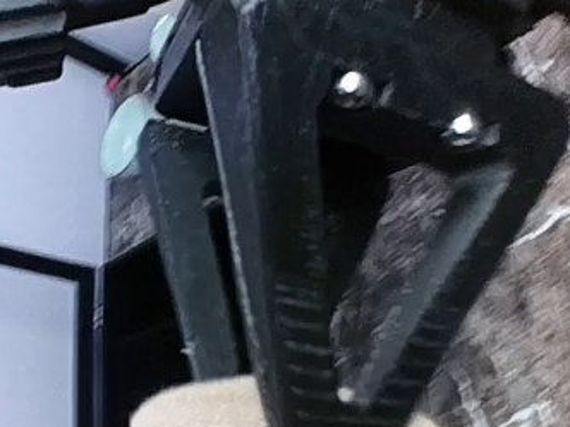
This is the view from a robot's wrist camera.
Input: From where the camera stands, is the spot at pixel (174,378) or the spot at pixel (311,355) closer?
Output: The spot at pixel (311,355)
Input: Check whether the distance from the camera to the spot at pixel (349,126) exceeds 7.6 inches. Write 1 for yes and 0 for no.
Output: 0
Input: Not the pixel distance, the real one: how far is the spot at pixel (175,227) from the spot at pixel (174,378) (inches)?
Output: 17.7 inches
Input: Give the depth of the spot at pixel (175,227) relative to the camera. Give it in inches.
Output: 5.6 inches
Input: Give the 3D distance separating the spot at pixel (349,126) and the spot at pixel (246,179). Give it in inches.
Output: 0.8 inches
